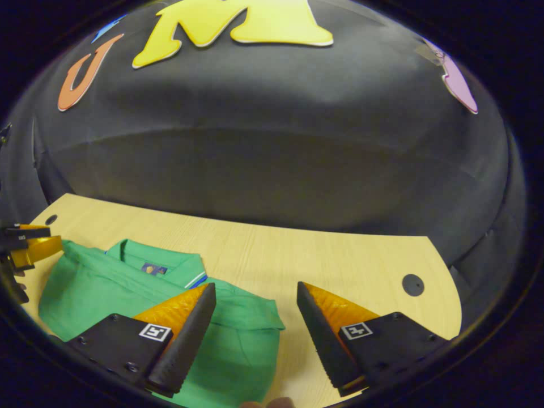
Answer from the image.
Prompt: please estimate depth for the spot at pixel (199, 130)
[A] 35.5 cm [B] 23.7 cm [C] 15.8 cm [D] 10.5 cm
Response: B

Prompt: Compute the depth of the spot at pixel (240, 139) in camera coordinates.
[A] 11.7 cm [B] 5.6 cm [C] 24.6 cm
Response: C

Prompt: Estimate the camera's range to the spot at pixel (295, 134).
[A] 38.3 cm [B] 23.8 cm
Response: B

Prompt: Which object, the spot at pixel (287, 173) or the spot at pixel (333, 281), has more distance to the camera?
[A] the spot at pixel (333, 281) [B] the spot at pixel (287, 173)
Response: B

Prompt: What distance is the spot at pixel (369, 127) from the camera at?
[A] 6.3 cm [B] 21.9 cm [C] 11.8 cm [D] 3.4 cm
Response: B

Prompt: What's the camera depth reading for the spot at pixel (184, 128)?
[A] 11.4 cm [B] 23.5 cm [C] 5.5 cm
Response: B

